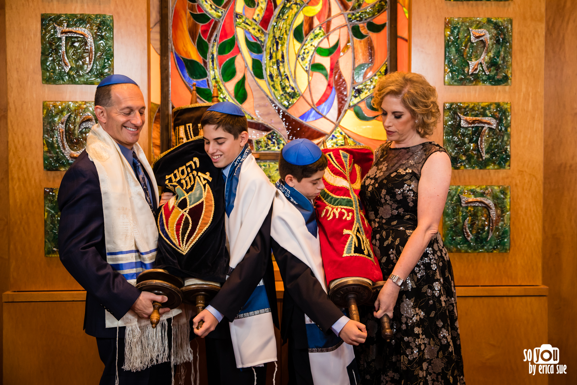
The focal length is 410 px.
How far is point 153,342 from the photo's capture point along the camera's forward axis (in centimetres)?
183

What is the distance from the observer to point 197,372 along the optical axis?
212cm

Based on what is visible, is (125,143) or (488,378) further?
(488,378)

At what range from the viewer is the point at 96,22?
2.73 meters

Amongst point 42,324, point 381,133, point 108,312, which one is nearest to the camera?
point 108,312

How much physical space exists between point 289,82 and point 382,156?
4.20 ft

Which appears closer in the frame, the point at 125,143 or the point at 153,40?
the point at 125,143

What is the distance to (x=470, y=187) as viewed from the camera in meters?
2.84

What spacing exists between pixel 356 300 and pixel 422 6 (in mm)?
2151

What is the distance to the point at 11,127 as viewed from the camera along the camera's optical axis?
2729 mm

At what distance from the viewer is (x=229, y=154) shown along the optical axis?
6.30ft

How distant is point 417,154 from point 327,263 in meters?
0.71

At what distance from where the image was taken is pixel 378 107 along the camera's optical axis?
2146 mm

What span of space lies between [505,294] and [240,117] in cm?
217

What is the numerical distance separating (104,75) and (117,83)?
3.33 feet

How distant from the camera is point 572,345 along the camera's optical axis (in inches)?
110

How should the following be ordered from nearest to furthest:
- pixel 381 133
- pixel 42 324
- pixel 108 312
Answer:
pixel 108 312
pixel 42 324
pixel 381 133

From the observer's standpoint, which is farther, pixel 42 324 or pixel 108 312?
pixel 42 324

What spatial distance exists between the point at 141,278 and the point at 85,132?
1513 mm

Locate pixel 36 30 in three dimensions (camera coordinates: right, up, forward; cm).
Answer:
(-167, 107, 272)

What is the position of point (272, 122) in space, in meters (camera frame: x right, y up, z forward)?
(-0.13, 0.54, 3.17)

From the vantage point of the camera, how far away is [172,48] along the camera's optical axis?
3127 millimetres

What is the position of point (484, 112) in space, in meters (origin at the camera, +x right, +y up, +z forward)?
(1.35, 0.55, 2.82)
